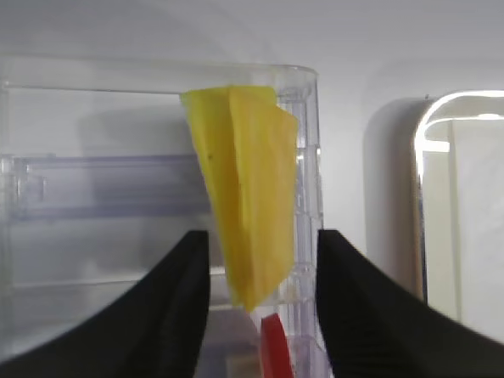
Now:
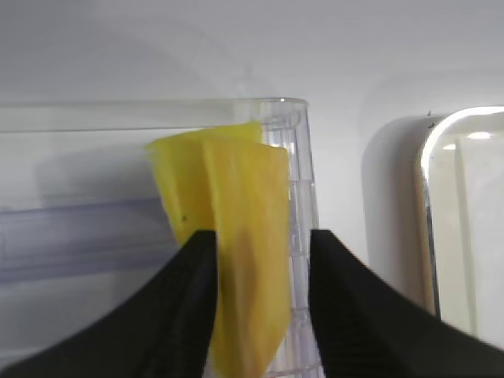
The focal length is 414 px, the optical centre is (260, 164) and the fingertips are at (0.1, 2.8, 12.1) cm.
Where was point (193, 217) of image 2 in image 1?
[218, 156]
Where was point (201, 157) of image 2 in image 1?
[227, 107]
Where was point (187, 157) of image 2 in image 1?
[215, 108]
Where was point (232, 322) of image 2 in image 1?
[245, 247]
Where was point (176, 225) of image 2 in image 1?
[203, 162]
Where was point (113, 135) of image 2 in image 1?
[146, 97]
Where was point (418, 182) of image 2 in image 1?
[413, 157]
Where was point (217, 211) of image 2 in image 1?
[238, 154]
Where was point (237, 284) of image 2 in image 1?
[252, 219]
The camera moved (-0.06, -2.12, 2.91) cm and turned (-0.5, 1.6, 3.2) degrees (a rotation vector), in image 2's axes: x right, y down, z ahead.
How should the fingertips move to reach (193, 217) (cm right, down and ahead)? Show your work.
In image 1: (218, 156)
Lens distortion: small
Corrected for the turn = (218, 156) rotated by (0.5, -1.6, -3.2) degrees = (206, 155)
Disparity in y = 155 - 217 = -62 px
Pixels from centre = 155 - 164 = -9 px
Depth = (focal length · move down - pixels from centre · move ahead) / disparity = (414 · (-2.12) - (-9) · 2.91) / (-62) = (-877.68 - (-26.19)) / (-62) = -851.49 / (-62) = 13.7 cm
Right of the camera = (x - centre x) · depth / focal length = (193 - 260) · 13.7 / 414 = -2.2 cm
Down from the camera = (y - centre y) · depth / focal length = (217 - 164) · 13.7 / 414 = 1.8 cm
From the fingertips = (right, down, depth) - fingertips = (-2.2, 1.8, 13.7) - (0.1, 2.8, 12.1) = (-2.3, -1.0, 1.6) cm
Would closing now pinch that exact spot? no
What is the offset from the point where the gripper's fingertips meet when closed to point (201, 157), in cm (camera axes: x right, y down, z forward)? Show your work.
In image 1: (227, 107)
Lens distortion: small
Corrected for the turn = (227, 107) rotated by (0.5, -1.6, -3.2) degrees = (212, 105)
Disparity in y = 105 - 157 = -52 px
Pixels from centre = 105 - 164 = -59 px
Depth = (focal length · move down - pixels from centre · move ahead) / disparity = (414 · (-2.12) - (-59) · 2.91) / (-52) = (-877.68 - (-171.69)) / (-52) = -705.99 / (-52) = 13.6 cm
Right of the camera = (x - centre x) · depth / focal length = (201 - 260) · 13.6 / 414 = -1.9 cm
Down from the camera = (y - centre y) · depth / focal length = (157 - 164) · 13.6 / 414 = -0.2 cm
From the fingertips = (right, down, depth) - fingertips = (-1.9, -0.2, 13.6) - (0.1, 2.8, 12.1) = (-2.0, -3.0, 1.5) cm
Would closing now pinch that exact spot? no
